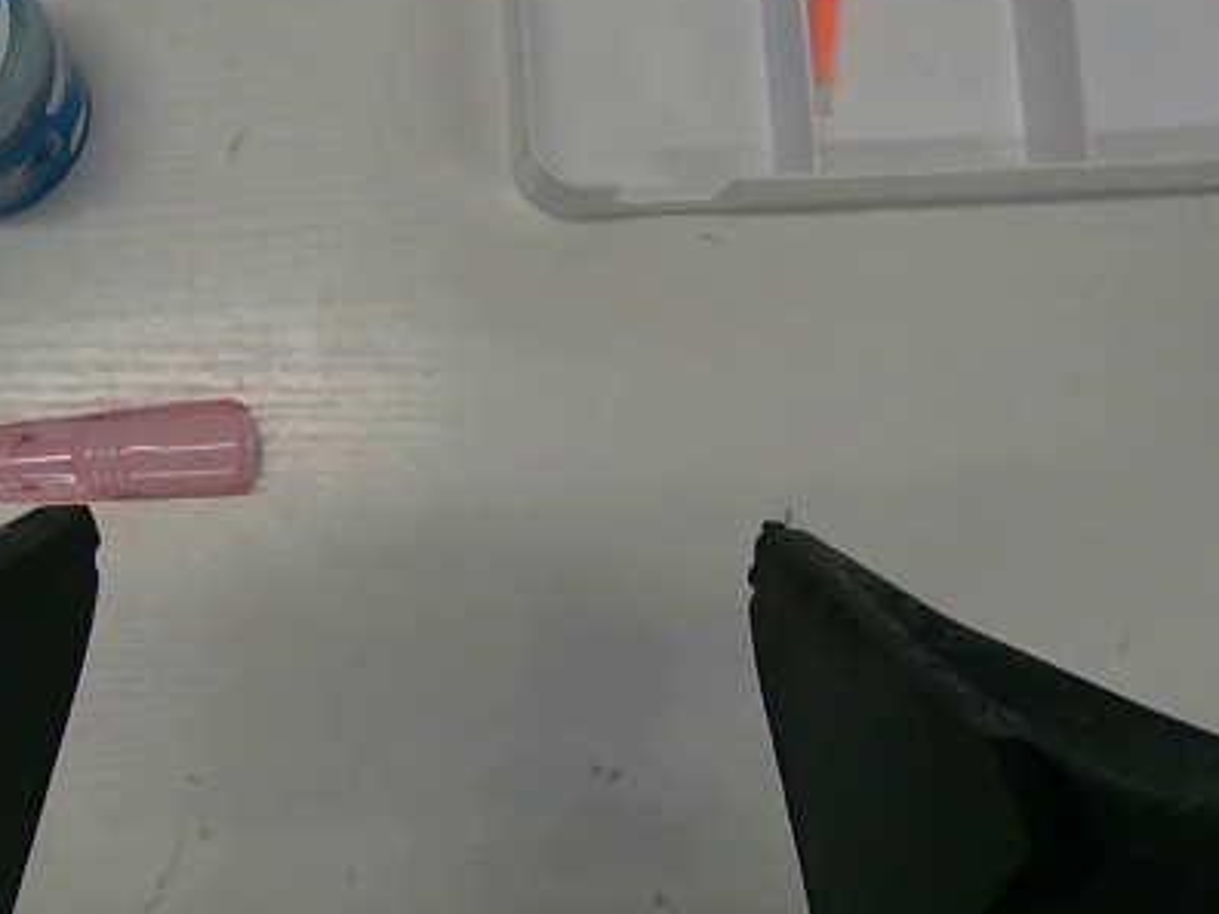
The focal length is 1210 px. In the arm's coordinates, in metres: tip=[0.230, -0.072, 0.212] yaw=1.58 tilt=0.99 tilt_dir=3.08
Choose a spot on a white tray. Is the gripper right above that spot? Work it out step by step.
White tray: pixel (1057, 35)
Where the gripper would land: (374, 537)
Error right in the picture ≈ 0.206 m
Error up in the picture ≈ 0.154 m
Picture right, in the arm's axes = (cos(yaw), sin(yaw)) = (cos(1.58), sin(1.58)) = (-0.009, 1.000)
Picture up, in the arm's axes = (-sin(yaw), cos(yaw)) = (-1.000, -0.009)
Move = error right * picture right + error up * picture up = 0.206 * (-0.009, 1.000) + 0.154 * (-1.000, -0.009) = (-0.156, 0.205) m
Target = tip + move = (0.230, -0.072) + (-0.156, 0.205) = (0.074, 0.133) m
Length of the move = sqrt((-0.156)^2 + 0.205^2) = 0.258 m
Lined up (within 0.02 m)? 0.258 >= 0.02, so no
